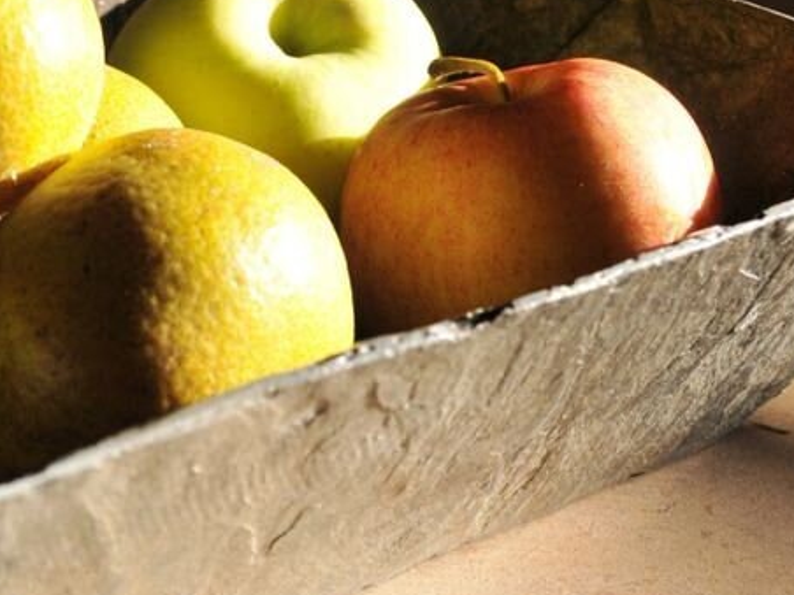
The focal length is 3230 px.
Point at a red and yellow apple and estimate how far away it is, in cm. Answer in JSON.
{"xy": [515, 185], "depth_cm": 64.9}
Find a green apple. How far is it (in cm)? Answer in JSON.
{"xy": [283, 55], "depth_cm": 73.2}
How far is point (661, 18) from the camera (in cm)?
74.5
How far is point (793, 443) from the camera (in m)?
0.702
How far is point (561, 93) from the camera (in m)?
0.662
